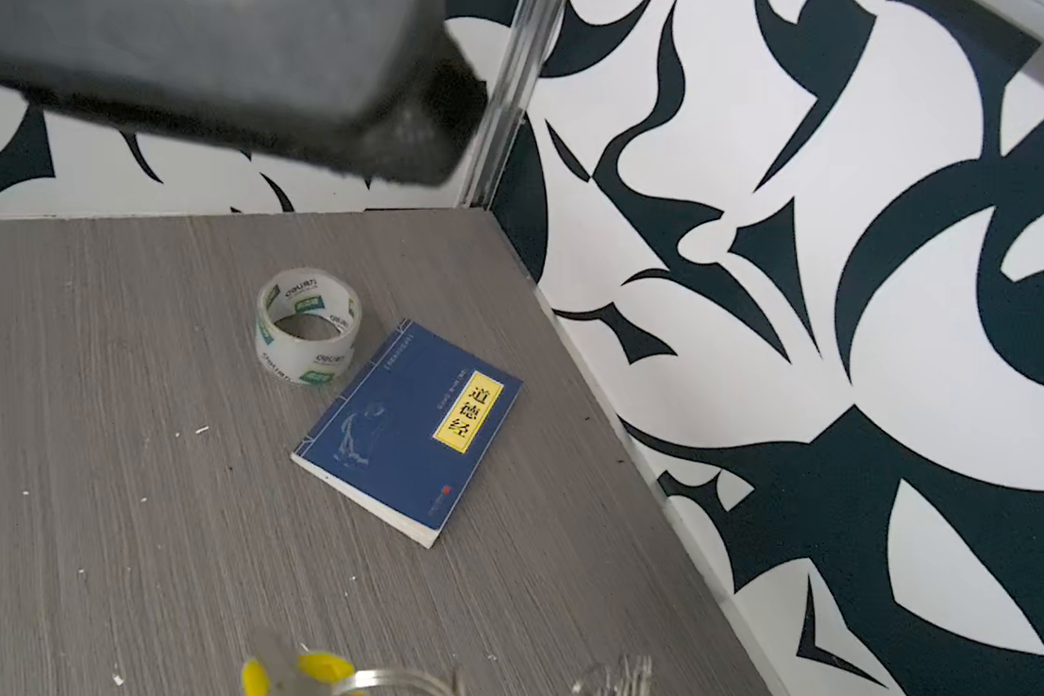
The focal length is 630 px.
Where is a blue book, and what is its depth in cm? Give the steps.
Position in the image: (398, 439)
Edges: (346, 385), (476, 465)
Span in the image = √((476 − 346)² + (465 − 385)²) = 153 px
Actual span ≈ 12.9 cm
Distance from the camera = focal length × actual span / span in the image = 630 × 12.9 / 153 = 53.1 cm
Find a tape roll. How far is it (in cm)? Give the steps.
Position in the image: (304, 290)
Edges: (307, 268), (307, 383)
Span in the image = 383 − 268 = 115 px
Actual span ≈ 10.1 cm
Distance from the camera = focal length × actual span / span in the image = 630 × 10.1 / 115 = 55.3 cm
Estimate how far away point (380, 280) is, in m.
0.656
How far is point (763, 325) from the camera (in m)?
0.518
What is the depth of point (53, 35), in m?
0.060
